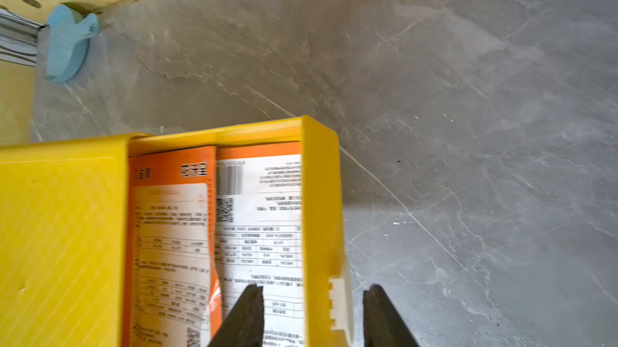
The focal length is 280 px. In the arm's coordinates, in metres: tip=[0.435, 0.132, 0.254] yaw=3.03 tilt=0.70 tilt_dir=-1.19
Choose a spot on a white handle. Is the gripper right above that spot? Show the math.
White handle: at (342, 300)
Going straight down, the gripper lands at: (387, 216)
Error right in the image ≈ -0.003 m
Error up in the image ≈ -0.018 m
Image right, in the arm's axes = (cos(yaw), sin(yaw)) = (cos(3.03), sin(3.03)) = (-0.994, 0.111)
Image up, in the arm's axes = (-sin(yaw), cos(yaw)) = (-0.111, -0.994)
Move = error right · image right + error up · image up = -0.003 · (-0.994, 0.111) + (-0.018) · (-0.111, -0.994) = (0.005, 0.018) m
New position = tip + move = (0.435, 0.132) + (0.005, 0.018) = (0.440, 0.150) m
Distance to move = √(0.005² + 0.018²) = 0.019 m
Lined up (within 0.02 m)? 0.019 < 0.02, so yes
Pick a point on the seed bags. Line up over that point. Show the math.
Seed bags: at (262, 217)
Going straight down, the gripper lands at: (387, 216)
Error right in the image ≈ -0.067 m
Error up in the image ≈ 0.013 m
Image right, in the arm's axes = (cos(yaw), sin(yaw)) = (cos(3.03), sin(3.03)) = (-0.994, 0.111)
Image up, in the arm's axes = (-sin(yaw), cos(yaw)) = (-0.111, -0.994)
Move = error right · image right + error up · image up = -0.067 · (-0.994, 0.111) + 0.013 · (-0.111, -0.994) = (0.065, -0.020) m
New position = tip + move = (0.435, 0.132) + (0.065, -0.020) = (0.500, 0.112) m
Distance to move = √(0.065² + (-0.020)²) = 0.068 m
Lined up already (within 0.02 m)? 0.068 ≥ 0.02, so no
